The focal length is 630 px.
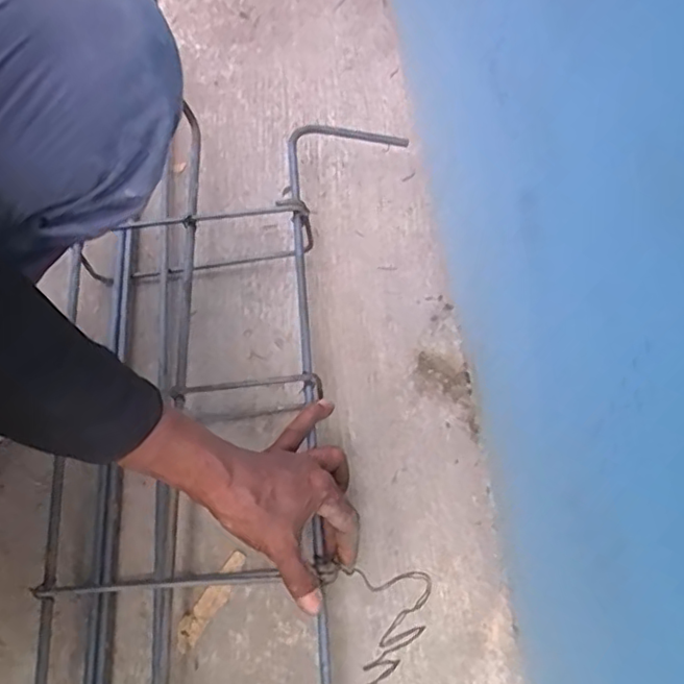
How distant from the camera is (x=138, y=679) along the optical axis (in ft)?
1.674

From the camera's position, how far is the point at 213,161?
75.0cm

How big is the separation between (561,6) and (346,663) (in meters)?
0.489

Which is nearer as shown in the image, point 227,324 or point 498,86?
point 498,86

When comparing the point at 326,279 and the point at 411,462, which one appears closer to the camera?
the point at 411,462

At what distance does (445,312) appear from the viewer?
0.642 meters

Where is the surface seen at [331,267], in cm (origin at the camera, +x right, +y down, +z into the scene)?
(-1.2, -7.9, 68.0)

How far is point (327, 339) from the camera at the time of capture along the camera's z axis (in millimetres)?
639

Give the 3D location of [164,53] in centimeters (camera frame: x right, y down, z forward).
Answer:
(-10.5, -16.9, 38.1)

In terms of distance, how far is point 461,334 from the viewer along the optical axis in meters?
0.623

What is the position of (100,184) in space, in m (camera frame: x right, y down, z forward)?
(-0.149, -0.097, 0.394)

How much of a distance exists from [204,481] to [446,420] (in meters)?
0.261

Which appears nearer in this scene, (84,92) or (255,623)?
(84,92)

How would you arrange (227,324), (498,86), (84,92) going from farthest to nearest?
1. (227,324)
2. (498,86)
3. (84,92)

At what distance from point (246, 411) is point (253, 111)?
39.6 centimetres

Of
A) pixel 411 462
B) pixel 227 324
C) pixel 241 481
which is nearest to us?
pixel 241 481

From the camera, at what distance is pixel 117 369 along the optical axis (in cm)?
40.6

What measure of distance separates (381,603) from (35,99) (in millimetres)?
444

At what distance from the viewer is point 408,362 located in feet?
2.039

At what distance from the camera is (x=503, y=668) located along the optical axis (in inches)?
19.66

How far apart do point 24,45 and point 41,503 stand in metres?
0.405

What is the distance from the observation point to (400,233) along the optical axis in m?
0.696

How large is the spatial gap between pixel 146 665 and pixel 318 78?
2.285 feet
